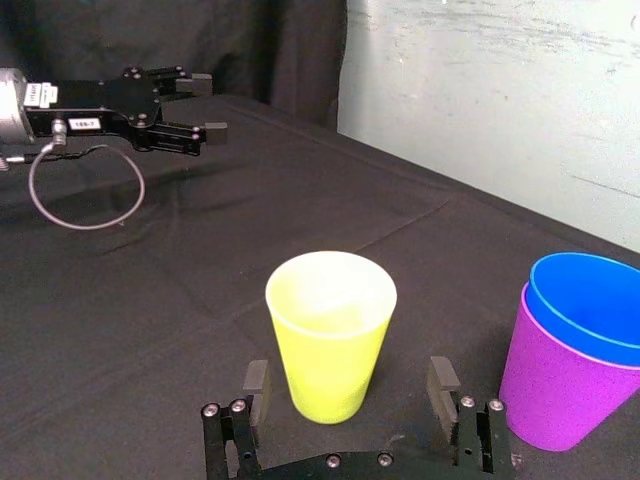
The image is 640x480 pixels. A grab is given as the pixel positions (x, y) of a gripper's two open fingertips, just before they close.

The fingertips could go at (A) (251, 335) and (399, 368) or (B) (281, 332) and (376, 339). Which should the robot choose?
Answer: A

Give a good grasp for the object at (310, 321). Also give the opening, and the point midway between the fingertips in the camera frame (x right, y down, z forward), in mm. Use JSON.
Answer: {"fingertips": [[249, 326], [410, 333]], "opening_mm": 85, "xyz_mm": [3, 45, 209]}

